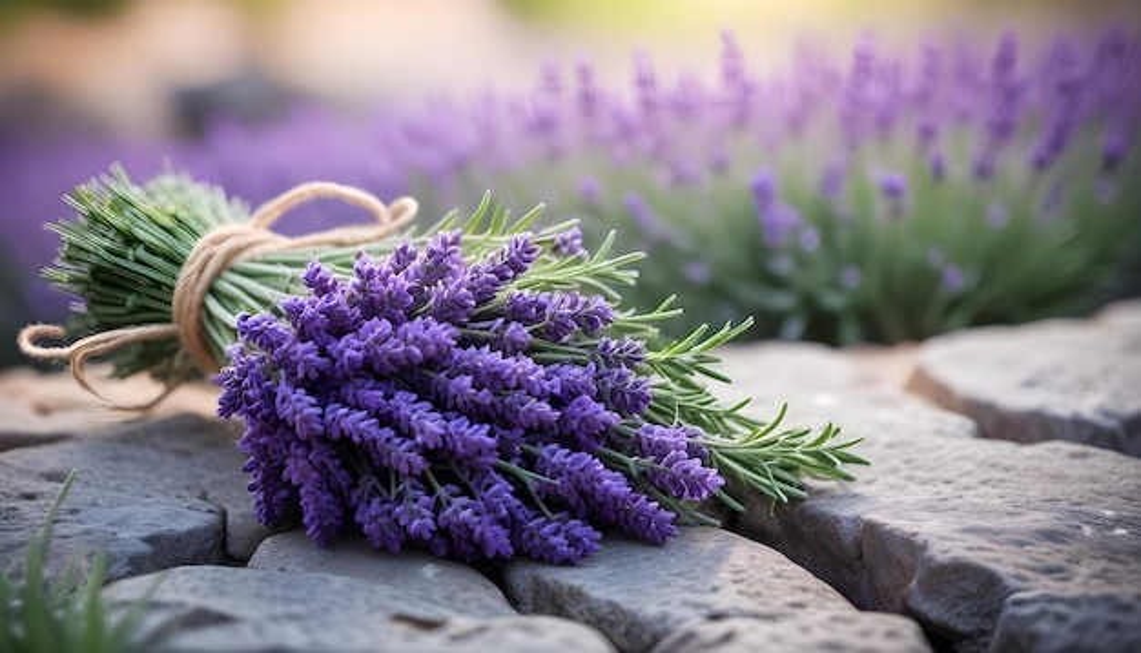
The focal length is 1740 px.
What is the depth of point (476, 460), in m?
0.577
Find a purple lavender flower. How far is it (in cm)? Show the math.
Position in the image: (602, 493)
Edges: (538, 456), (673, 535)
Apparent span = √((673 − 538)² + (535 − 456)²) = 156 px
Actual span ≈ 5.3 cm
Distance = focal length × actual span / apparent span = 1740 × 5.3 / 156 = 59.1 cm
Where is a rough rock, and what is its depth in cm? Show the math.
Position in the image: (387, 571)
Edges: (261, 544), (505, 597)
Apparent span = √((505 − 261)² + (597 − 544)²) = 250 px
Actual span ≈ 8.3 cm
Distance = focal length × actual span / apparent span = 1740 × 8.3 / 250 = 57.8 cm
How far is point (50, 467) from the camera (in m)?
0.678
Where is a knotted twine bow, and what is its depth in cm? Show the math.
Position in the image: (214, 265)
Edges: (42, 360), (414, 199)
Apparent span = √((414 − 42)² + (360 − 199)²) = 405 px
Actual span ≈ 16.0 cm
Distance = focal length × actual span / apparent span = 1740 × 16.0 / 405 = 68.7 cm
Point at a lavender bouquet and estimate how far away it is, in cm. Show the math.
Position in the image: (432, 376)
Edges: (46, 274), (848, 478)
Apparent span = √((848 − 46)² + (478 − 274)²) = 828 px
Actual span ≈ 28.5 cm
Distance = focal length × actual span / apparent span = 1740 × 28.5 / 828 = 59.9 cm
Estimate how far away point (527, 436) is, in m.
0.602
